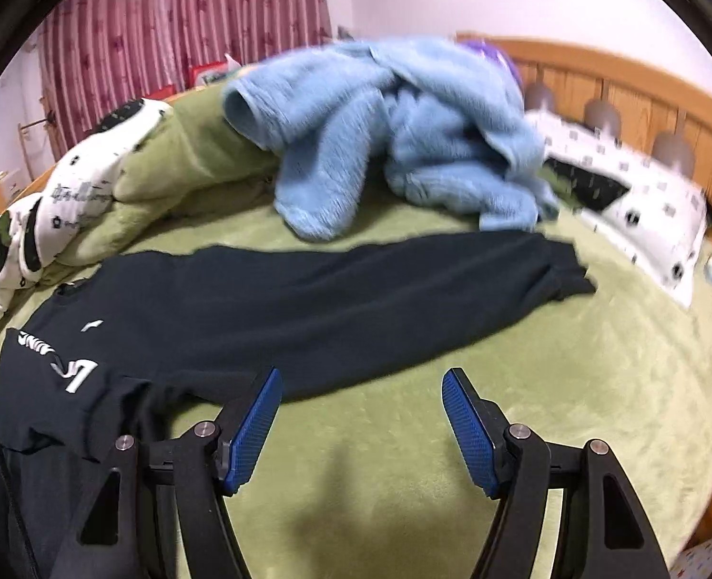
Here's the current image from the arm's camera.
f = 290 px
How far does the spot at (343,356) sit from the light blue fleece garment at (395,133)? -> In the real scene, the light blue fleece garment at (395,133) and the spot at (343,356) are separated by 30.0 cm, point to point.
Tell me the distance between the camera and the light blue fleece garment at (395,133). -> The light blue fleece garment at (395,133) is at a depth of 35.6 cm.
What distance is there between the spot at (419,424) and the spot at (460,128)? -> As the crow flies, the spot at (419,424) to the spot at (460,128) is 36.5 cm.
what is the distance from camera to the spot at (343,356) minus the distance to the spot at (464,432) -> Measured from the camera, the spot at (343,356) sits behind the spot at (464,432) by 14.0 cm.
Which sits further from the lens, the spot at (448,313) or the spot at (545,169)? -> Between the spot at (545,169) and the spot at (448,313), the more distant from the lens is the spot at (545,169).
